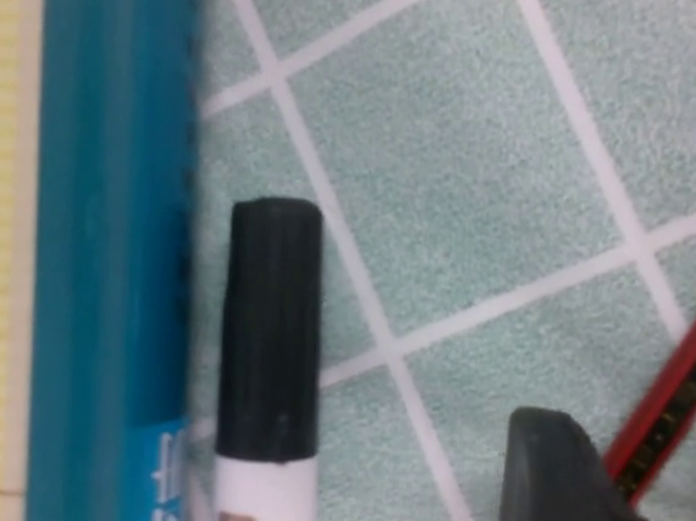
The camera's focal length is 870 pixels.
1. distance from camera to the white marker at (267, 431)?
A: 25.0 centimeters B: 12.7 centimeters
B
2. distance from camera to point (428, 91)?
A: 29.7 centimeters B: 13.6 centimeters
B
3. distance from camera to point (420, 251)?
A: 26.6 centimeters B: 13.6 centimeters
B
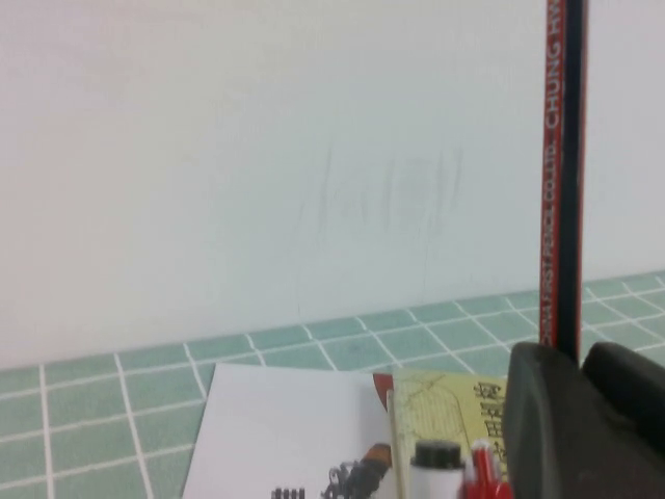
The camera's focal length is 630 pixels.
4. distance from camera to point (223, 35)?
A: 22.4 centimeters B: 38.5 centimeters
B
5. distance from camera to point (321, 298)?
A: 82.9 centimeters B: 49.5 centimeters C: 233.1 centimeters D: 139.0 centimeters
B
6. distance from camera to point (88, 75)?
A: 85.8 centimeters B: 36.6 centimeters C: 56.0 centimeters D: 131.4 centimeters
B
